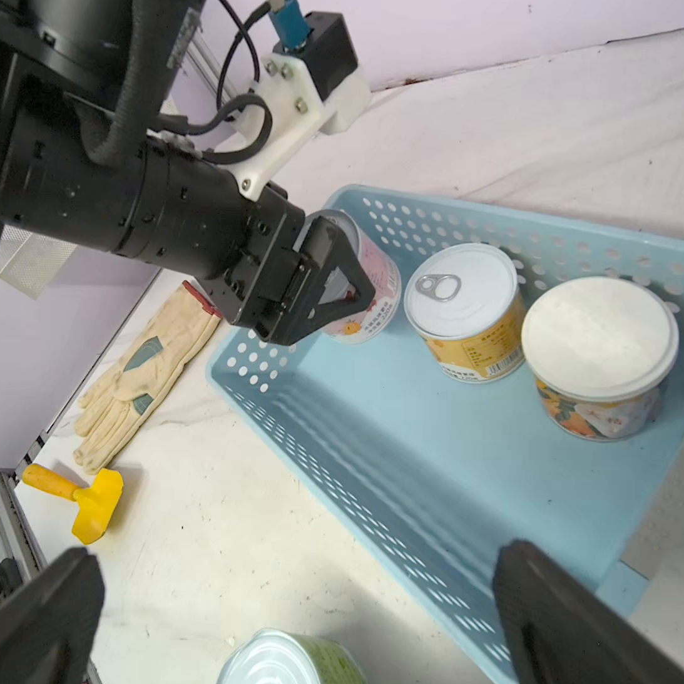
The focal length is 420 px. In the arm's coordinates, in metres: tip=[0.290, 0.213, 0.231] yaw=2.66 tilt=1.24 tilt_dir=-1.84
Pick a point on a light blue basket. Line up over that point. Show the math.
Light blue basket: at (440, 464)
Where the gripper would land: (454, 640)
Gap right in the picture ≈ -0.005 m
Gap up in the picture ≈ 0.105 m
Picture right, in the arm's axes = (cos(yaw), sin(yaw)) = (cos(2.66), sin(2.66)) = (-0.886, 0.463)
Picture up, in the arm's axes = (-sin(yaw), cos(yaw)) = (-0.463, -0.886)
Move = gap right * picture right + gap up * picture up = -0.005 * (-0.886, 0.463) + 0.105 * (-0.463, -0.886) = (-0.044, -0.095) m
Goal = tip + move = (0.290, 0.213) + (-0.044, -0.095) = (0.246, 0.118) m
Distance to move = sqrt((-0.044)^2 + (-0.095)^2) = 0.105 m
Lined up before moving (within 0.02 m)? 0.105 >= 0.02, so no
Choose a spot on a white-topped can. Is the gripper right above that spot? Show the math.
White-topped can: at (599, 330)
Where the gripper would land: (454, 640)
Gap right in the picture ≈ 0.102 m
Gap up in the picture ≈ 0.118 m
Picture right, in the arm's axes = (cos(yaw), sin(yaw)) = (cos(2.66), sin(2.66)) = (-0.886, 0.463)
Picture up, in the arm's axes = (-sin(yaw), cos(yaw)) = (-0.463, -0.886)
Move = gap right * picture right + gap up * picture up = 0.102 * (-0.886, 0.463) + 0.118 * (-0.463, -0.886) = (-0.145, -0.057) m
Goal = tip + move = (0.290, 0.213) + (-0.145, -0.057) = (0.145, 0.156) m
Distance to move = sqrt((-0.145)^2 + (-0.057)^2) = 0.156 m
Lined up (within 0.02 m)? 0.156 >= 0.02, so no
